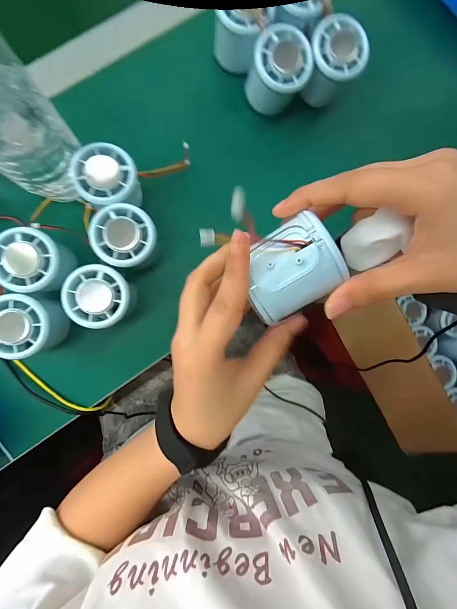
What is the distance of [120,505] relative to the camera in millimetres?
271

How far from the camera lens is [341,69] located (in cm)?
29.4

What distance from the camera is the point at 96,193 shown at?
0.883 feet

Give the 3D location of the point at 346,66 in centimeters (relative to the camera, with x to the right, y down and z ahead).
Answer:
(11.7, -23.6, 29.4)

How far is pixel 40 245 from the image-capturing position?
26.3 cm

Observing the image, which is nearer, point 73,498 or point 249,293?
point 249,293

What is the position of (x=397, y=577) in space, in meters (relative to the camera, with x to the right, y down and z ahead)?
(0.096, 0.154, 0.168)

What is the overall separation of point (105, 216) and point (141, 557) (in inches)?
10.78

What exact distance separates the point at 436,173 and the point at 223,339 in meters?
0.135

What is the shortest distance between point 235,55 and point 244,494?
1.396 ft

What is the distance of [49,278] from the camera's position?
0.862 feet

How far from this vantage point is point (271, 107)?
0.333 metres

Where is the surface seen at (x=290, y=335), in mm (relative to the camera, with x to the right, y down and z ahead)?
(44, 22, 211)

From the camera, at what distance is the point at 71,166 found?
0.264 metres

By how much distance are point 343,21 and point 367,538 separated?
441 millimetres

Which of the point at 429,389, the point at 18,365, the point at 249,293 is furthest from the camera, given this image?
the point at 429,389

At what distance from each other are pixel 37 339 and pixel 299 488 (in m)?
0.257

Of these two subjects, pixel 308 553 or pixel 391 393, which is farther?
pixel 391 393

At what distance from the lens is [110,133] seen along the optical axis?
0.354 m

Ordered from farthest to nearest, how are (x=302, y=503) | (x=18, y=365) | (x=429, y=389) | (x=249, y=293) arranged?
(x=429, y=389) → (x=18, y=365) → (x=302, y=503) → (x=249, y=293)

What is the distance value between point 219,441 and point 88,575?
0.157 metres

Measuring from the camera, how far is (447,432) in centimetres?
45.4

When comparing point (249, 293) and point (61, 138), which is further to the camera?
point (61, 138)
